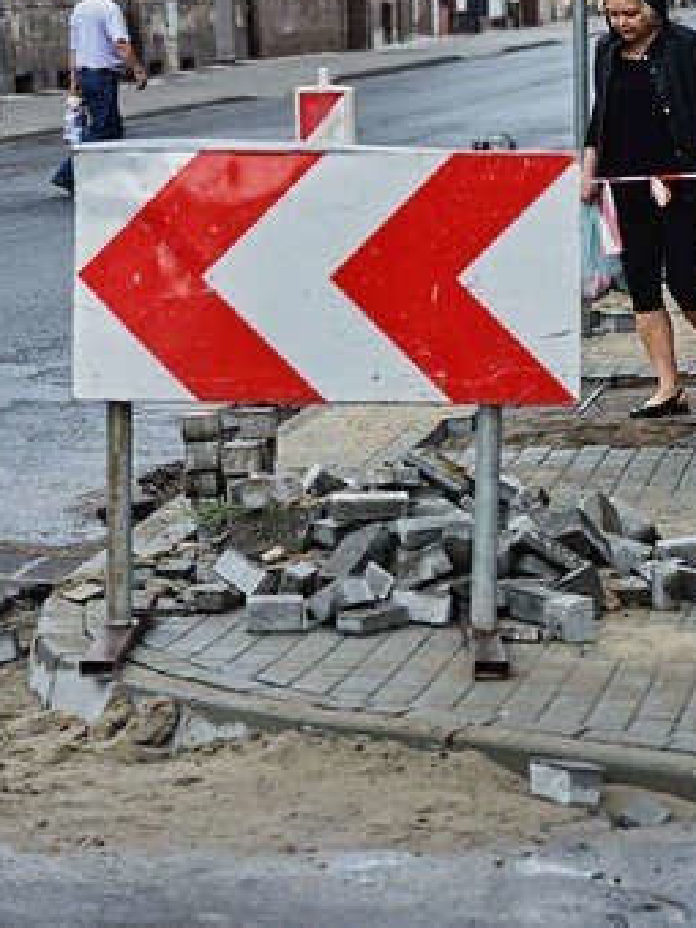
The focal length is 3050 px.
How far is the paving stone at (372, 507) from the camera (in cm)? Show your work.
Edges: (323, 505), (411, 504)
Real size ~ 25.6 cm
Size in pixels = sqrt((411 - 323)**2 + (505 - 504)**2) = 88 px
Distance from the camera = focal length * real size / size in pixels = 3050 * 25.6 / 88 = 887.3 cm
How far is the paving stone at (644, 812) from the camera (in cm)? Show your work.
Edges: (607, 810), (670, 808)
Real size ~ 13.9 cm
Size in pixels = sqrt((670 - 607)**2 + (810 - 808)**2) = 63 px
Distance from the camera = focal length * real size / size in pixels = 3050 * 13.9 / 63 = 672.9 cm
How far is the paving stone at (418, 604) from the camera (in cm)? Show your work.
Edges: (392, 601), (452, 601)
Real size ~ 16.3 cm
Size in pixels = 452 - 392 = 60 px
Distance from the camera = focal length * real size / size in pixels = 3050 * 16.3 / 60 = 828.6 cm
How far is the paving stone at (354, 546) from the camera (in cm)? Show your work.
Edges: (323, 568), (391, 532)
Real size ~ 21.4 cm
Size in pixels = sqrt((391 - 323)**2 + (568 - 532)**2) = 77 px
Distance from the camera = focal length * real size / size in pixels = 3050 * 21.4 / 77 = 847.7 cm
